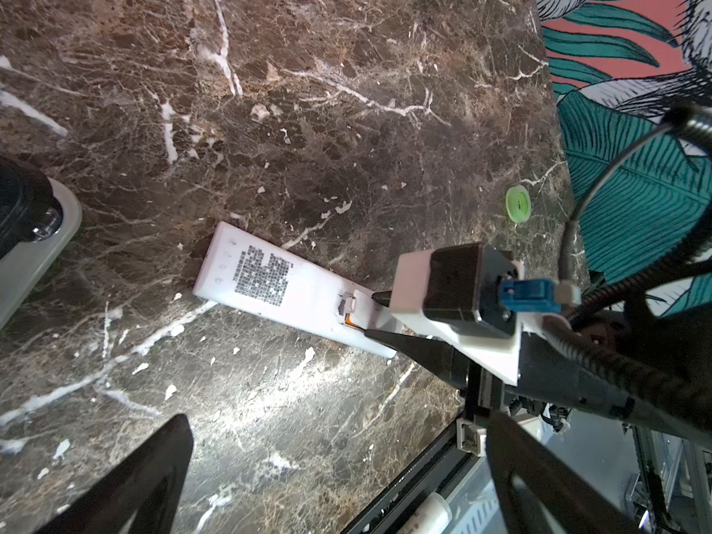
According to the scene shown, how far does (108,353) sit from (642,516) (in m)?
1.020

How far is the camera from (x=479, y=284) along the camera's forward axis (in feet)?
0.418

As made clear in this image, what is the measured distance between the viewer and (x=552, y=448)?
0.488 metres

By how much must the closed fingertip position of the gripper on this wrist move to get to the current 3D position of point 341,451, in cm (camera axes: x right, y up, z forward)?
(-0.7, -10.0, 16.7)

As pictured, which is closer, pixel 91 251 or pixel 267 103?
pixel 91 251

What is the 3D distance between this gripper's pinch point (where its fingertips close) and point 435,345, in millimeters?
116

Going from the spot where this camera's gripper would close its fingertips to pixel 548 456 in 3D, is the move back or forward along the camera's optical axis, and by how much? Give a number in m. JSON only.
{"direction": "back", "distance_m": 0.018}

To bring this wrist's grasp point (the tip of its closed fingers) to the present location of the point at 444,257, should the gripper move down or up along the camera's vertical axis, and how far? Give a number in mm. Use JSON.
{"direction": "up", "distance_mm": 52}

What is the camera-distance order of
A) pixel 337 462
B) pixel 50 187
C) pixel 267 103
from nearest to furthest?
pixel 50 187, pixel 267 103, pixel 337 462

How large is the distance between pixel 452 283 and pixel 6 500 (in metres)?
0.240

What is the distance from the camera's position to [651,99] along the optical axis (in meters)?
0.551

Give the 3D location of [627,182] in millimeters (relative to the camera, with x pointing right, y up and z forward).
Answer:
(514, 151, 603)

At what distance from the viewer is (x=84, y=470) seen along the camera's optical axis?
0.160 meters

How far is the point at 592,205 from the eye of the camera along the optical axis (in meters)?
0.652

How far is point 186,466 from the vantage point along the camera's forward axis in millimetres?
90

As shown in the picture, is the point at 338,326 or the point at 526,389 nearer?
the point at 526,389

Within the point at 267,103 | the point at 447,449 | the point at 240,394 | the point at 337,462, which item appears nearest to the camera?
the point at 240,394

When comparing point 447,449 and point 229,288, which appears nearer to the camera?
point 229,288

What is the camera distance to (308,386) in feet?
0.808

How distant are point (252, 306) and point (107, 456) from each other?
112mm

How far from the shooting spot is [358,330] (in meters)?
0.248

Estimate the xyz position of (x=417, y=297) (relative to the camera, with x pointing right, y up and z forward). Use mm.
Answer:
(27, -12, 136)

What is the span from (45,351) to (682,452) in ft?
4.466

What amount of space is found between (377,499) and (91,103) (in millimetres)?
363

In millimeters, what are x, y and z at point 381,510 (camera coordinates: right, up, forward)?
(22, -210, 285)

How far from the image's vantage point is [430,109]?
1.188 ft
